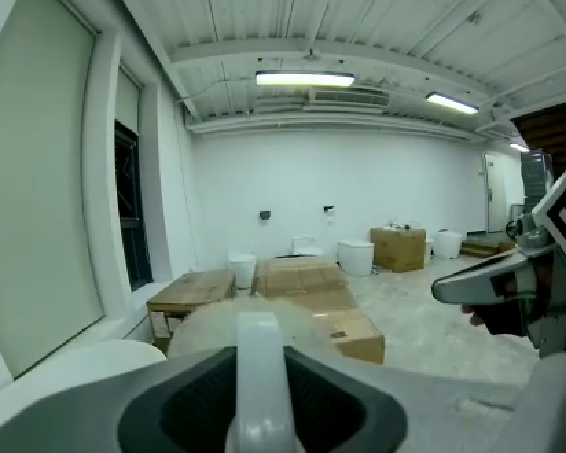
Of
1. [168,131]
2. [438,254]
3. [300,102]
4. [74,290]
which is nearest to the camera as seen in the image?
[74,290]

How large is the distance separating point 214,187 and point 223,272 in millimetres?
1963

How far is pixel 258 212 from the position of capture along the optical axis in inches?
131.69

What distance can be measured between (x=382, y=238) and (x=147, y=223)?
331.1 cm

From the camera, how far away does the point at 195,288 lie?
1.24 metres

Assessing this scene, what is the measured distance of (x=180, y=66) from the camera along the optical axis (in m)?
1.74

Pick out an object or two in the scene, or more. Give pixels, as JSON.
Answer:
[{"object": "handle", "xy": [258, 427]}]

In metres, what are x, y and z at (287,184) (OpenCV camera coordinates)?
(0.085, -0.690, 3.414)

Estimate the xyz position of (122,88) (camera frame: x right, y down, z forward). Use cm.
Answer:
(-140.3, -131.8, 140.3)

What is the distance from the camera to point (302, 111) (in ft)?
9.97

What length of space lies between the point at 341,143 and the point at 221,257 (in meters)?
2.82

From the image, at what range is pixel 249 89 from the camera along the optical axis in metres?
2.72

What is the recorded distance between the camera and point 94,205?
0.96 metres

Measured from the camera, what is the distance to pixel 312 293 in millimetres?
1123

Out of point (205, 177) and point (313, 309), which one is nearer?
point (313, 309)

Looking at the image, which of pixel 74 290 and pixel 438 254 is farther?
pixel 438 254

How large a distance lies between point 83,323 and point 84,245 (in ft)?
1.54

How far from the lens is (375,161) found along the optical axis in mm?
3628
